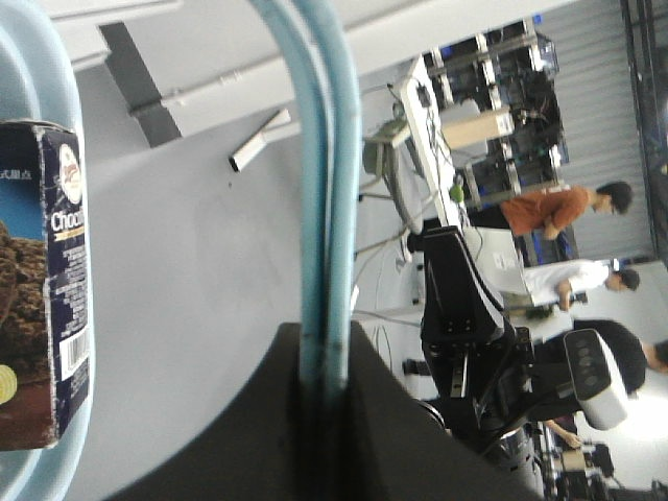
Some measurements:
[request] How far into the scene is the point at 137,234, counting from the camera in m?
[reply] Somewhere near 1.446 meters.
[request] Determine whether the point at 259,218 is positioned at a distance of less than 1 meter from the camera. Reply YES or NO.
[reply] NO
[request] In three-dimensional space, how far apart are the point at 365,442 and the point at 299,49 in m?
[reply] 0.063 meters
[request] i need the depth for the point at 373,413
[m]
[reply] 0.078 meters from the camera.
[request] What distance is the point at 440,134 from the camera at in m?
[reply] Looks like 2.153 meters.
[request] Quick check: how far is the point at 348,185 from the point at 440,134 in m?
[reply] It comes to 2.156 meters.
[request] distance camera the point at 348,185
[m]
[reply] Looks like 0.090 meters.
